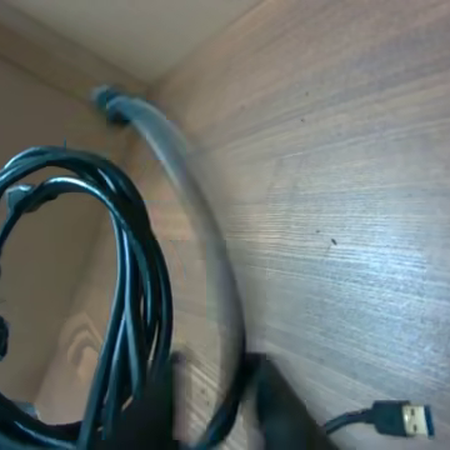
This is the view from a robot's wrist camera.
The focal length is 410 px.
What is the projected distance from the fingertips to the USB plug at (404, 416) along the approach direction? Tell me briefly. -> The USB plug at (404, 416) is 9.9cm ahead.
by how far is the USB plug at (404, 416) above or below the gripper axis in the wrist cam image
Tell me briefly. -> Nudge it 13.2cm down.
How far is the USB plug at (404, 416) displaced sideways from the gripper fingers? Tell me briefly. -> 10.8cm right to line up with the USB plug at (404, 416).
